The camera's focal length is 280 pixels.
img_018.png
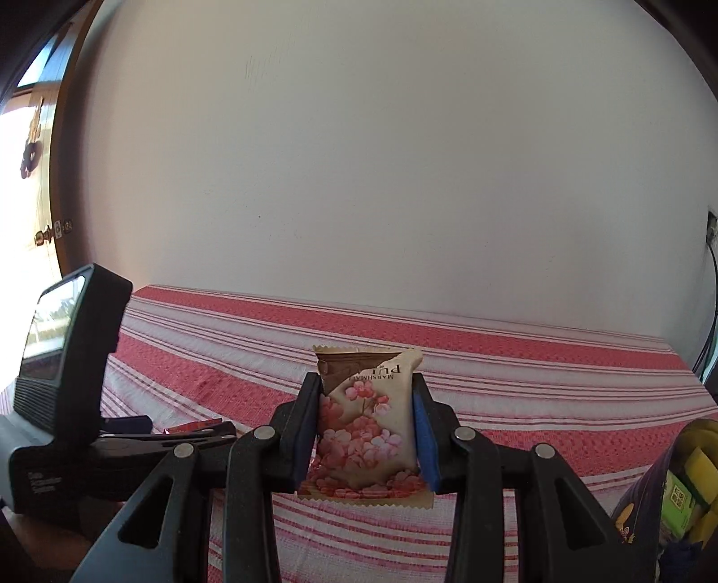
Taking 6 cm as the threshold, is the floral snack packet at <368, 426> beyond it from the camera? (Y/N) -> Y
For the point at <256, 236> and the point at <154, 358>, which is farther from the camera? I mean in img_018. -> the point at <256, 236>
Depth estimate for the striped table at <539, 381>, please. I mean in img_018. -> 24.4 cm
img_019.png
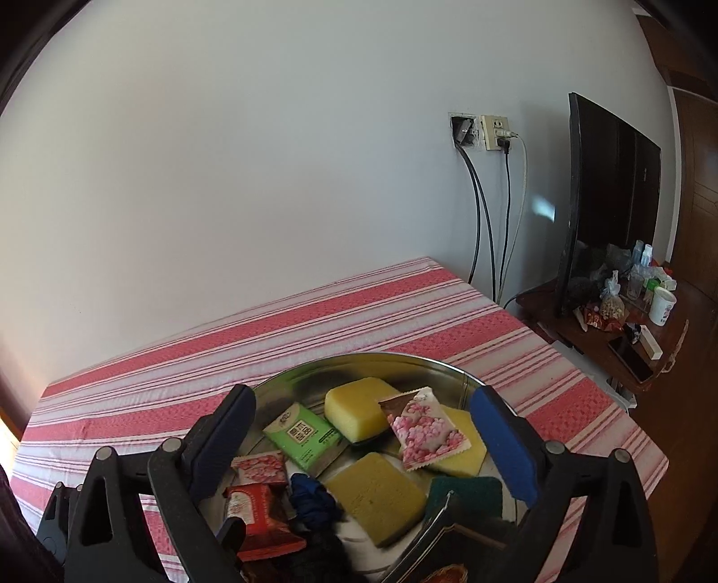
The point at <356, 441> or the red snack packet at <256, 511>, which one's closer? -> the red snack packet at <256, 511>
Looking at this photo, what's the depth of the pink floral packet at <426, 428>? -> 18.6 cm
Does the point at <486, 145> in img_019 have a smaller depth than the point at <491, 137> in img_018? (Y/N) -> N
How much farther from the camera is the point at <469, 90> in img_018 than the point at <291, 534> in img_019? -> 11.5 cm
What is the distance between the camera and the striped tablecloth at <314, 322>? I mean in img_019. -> 44.0 cm
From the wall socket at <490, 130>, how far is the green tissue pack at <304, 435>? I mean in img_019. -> 65.2 cm
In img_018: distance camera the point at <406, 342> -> 31.9 cm
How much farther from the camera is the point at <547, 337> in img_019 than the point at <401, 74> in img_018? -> 38.6 cm
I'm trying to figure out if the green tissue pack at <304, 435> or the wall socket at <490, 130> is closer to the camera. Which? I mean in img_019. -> the green tissue pack
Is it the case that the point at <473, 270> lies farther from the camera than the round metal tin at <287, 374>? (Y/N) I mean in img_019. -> Y
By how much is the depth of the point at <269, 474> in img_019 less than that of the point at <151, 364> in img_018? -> 5.6 cm
